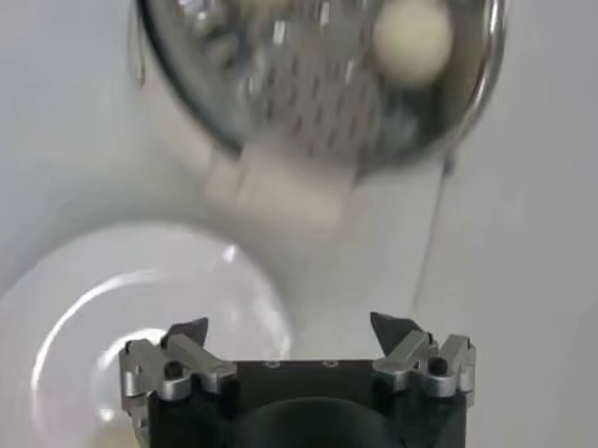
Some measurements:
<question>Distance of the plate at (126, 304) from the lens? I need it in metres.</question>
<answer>~0.390 m</answer>
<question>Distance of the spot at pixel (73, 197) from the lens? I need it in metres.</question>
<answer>~0.375 m</answer>
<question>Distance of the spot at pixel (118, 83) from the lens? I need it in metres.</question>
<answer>~0.399 m</answer>
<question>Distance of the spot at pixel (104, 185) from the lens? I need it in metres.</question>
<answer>~0.388 m</answer>
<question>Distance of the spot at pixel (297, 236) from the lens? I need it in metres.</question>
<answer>~0.492 m</answer>
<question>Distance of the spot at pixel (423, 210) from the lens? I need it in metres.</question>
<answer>~0.591 m</answer>
